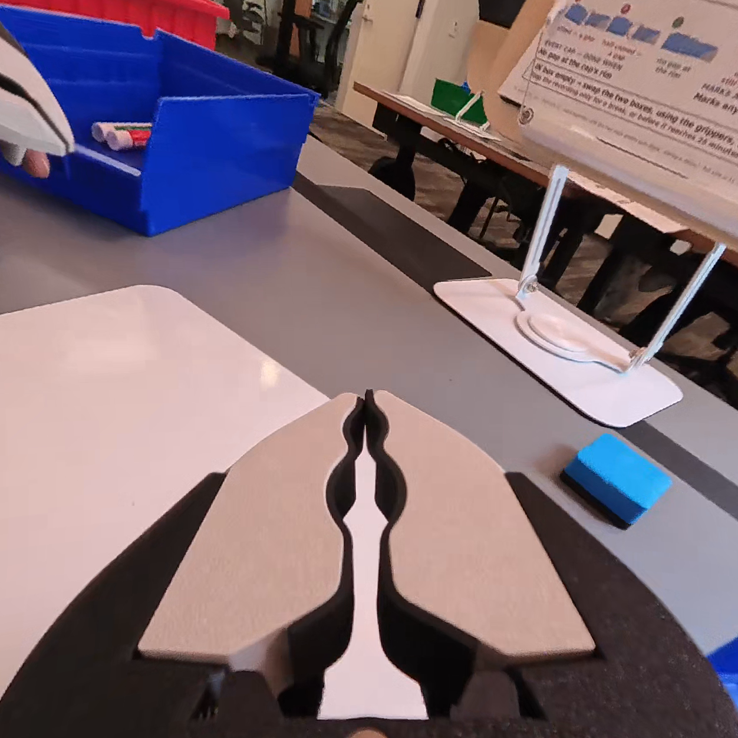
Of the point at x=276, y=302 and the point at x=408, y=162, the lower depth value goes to the point at x=276, y=302.
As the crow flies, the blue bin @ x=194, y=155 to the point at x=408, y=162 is 2394 mm.
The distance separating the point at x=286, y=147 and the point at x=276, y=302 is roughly 262 mm.
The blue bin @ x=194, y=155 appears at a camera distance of 410 mm.
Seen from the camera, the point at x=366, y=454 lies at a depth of 262 mm.
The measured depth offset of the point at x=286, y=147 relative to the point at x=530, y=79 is 139 mm.
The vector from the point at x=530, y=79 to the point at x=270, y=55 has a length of 3530 mm.
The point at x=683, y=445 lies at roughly 379 mm from the camera.
